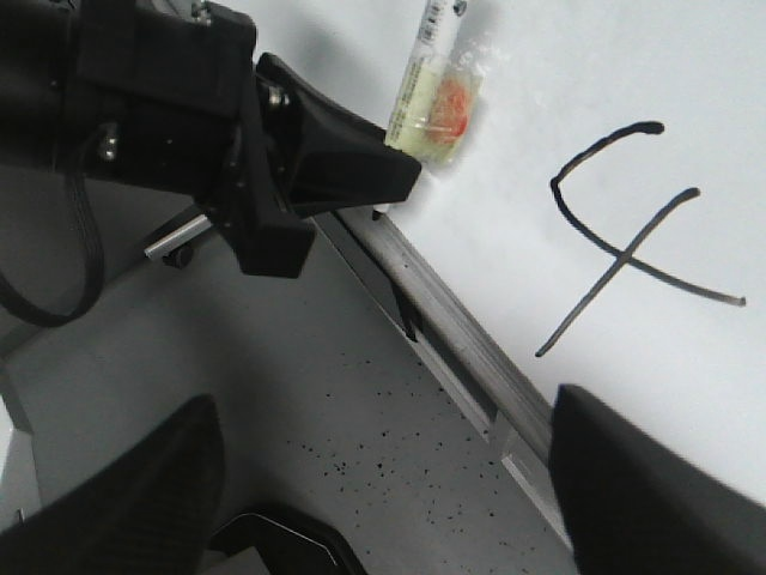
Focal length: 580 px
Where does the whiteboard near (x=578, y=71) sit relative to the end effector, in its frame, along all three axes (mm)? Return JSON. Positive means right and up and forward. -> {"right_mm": 78, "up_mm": 64, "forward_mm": 151}
